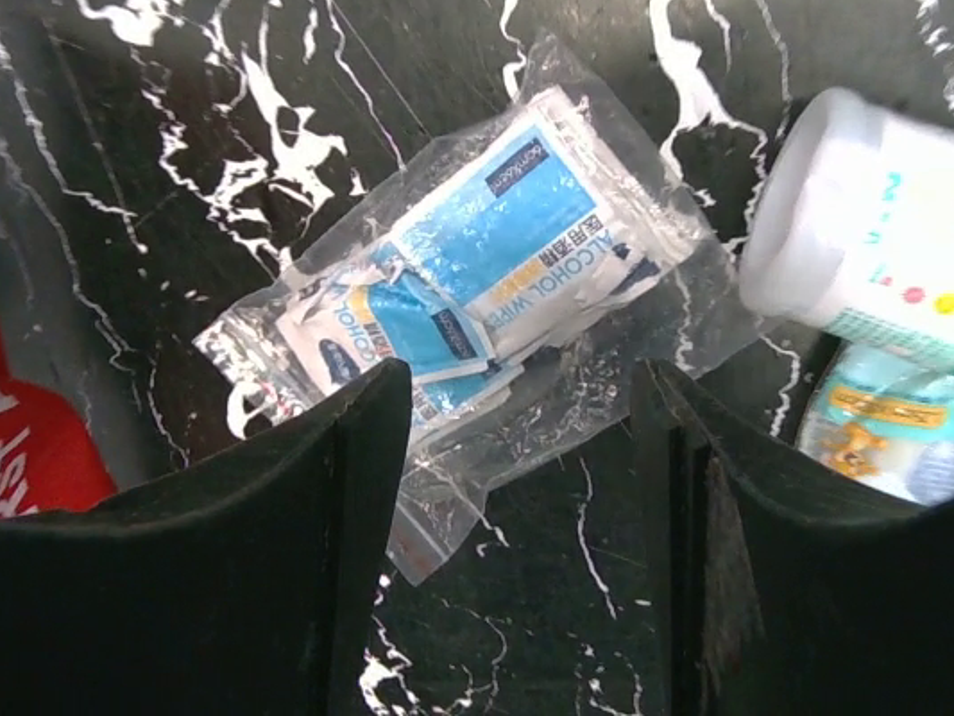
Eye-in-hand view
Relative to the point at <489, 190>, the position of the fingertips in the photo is lower.
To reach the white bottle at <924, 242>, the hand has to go right.
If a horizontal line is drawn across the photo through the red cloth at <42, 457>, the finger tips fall above it.
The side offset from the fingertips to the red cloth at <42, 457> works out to 12.1cm left.
